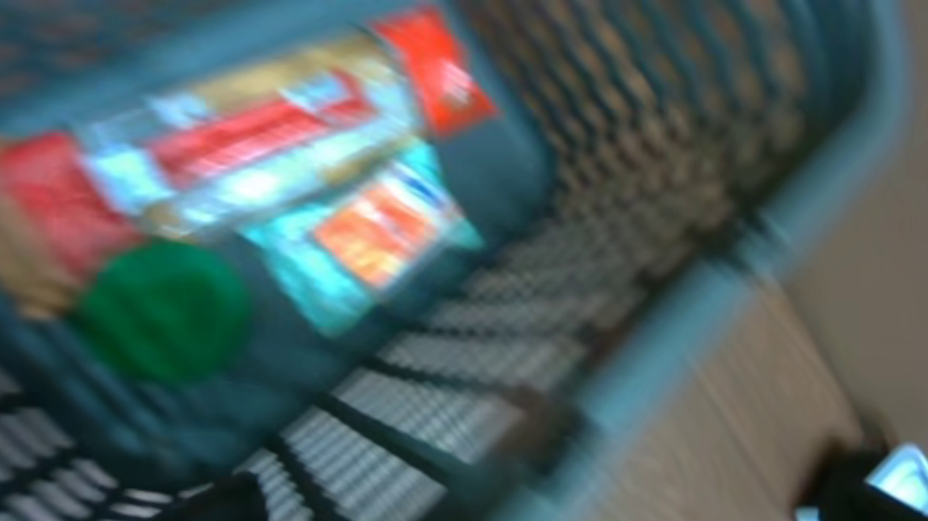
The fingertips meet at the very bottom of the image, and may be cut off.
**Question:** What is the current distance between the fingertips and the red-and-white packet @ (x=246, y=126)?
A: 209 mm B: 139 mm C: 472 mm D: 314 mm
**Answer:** D: 314 mm

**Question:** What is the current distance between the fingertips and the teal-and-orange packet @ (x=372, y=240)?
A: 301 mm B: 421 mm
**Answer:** A: 301 mm

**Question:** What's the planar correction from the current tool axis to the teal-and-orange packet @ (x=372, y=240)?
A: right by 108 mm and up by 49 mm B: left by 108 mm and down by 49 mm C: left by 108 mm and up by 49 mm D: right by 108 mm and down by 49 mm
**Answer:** B: left by 108 mm and down by 49 mm

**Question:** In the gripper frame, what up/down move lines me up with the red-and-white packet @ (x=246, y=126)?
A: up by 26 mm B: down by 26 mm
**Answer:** A: up by 26 mm

